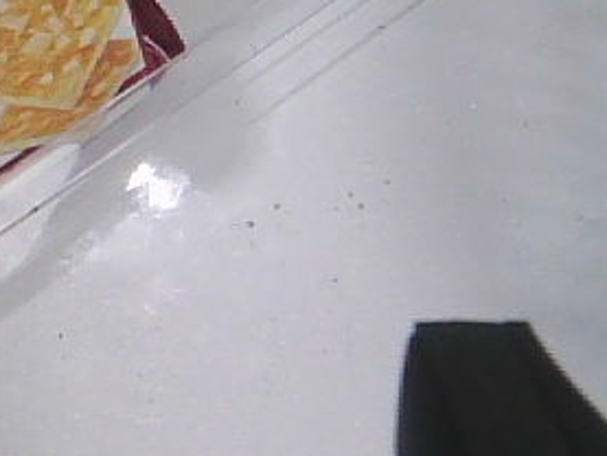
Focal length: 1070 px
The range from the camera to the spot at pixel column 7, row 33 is 33.3 cm.
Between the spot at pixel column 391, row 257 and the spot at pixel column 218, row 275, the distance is 6.1 cm.
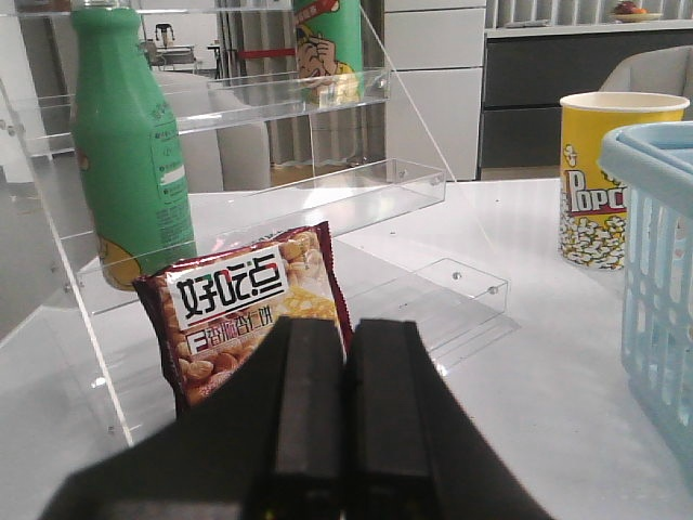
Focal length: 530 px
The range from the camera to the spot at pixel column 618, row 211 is 55.2 cm.
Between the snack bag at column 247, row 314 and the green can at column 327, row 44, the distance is 27.3 cm.
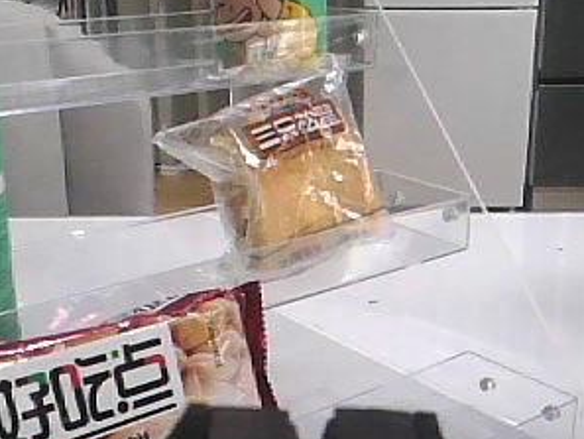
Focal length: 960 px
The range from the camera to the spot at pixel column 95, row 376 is 35.6 cm.
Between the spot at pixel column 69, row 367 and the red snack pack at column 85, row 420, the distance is 2.0 cm.
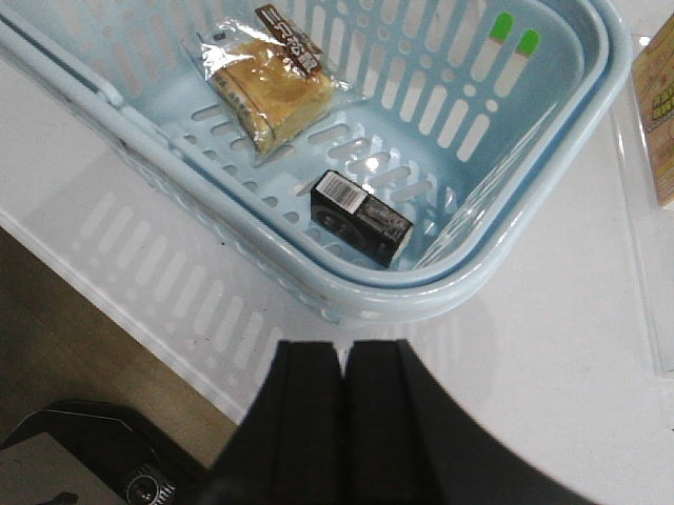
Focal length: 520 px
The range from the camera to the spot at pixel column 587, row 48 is 27.7 cm.
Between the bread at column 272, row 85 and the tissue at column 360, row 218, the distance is 13.1 cm.
